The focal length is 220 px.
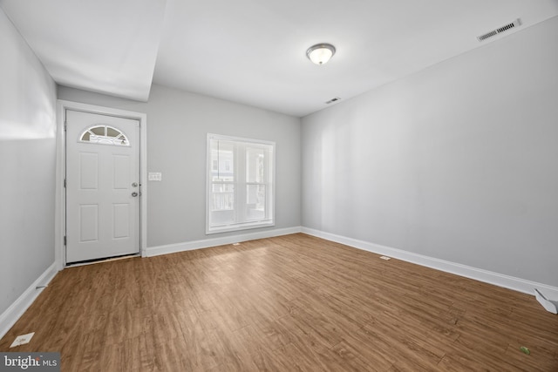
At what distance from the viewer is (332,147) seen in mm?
4809

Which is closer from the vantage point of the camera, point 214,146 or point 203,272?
point 203,272

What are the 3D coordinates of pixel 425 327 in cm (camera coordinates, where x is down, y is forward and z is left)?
(120, 186, -124)

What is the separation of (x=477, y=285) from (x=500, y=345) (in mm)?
1235

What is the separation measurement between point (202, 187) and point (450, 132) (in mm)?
4112

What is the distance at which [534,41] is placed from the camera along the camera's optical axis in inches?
95.7

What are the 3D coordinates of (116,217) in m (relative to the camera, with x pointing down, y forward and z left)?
(0.51, 3.54, 2.62)

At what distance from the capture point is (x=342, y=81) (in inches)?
146

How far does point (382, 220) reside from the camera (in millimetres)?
3879

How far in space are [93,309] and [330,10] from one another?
3.76m

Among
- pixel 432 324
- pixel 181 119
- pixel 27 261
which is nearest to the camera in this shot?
pixel 432 324

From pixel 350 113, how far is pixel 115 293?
4.64 meters

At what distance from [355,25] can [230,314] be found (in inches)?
128

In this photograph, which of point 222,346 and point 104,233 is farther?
point 104,233

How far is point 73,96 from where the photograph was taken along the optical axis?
3.21 meters

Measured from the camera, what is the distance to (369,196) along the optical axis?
410 cm

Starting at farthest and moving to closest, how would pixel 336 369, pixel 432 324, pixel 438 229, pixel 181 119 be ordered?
pixel 181 119 → pixel 438 229 → pixel 432 324 → pixel 336 369

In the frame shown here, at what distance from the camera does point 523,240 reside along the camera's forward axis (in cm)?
251

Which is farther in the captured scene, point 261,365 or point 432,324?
point 432,324

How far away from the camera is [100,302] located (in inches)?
88.4

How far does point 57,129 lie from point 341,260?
458 cm

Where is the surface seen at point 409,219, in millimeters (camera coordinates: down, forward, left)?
(530, 3510, -2085)

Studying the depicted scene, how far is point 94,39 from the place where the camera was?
7.19 ft
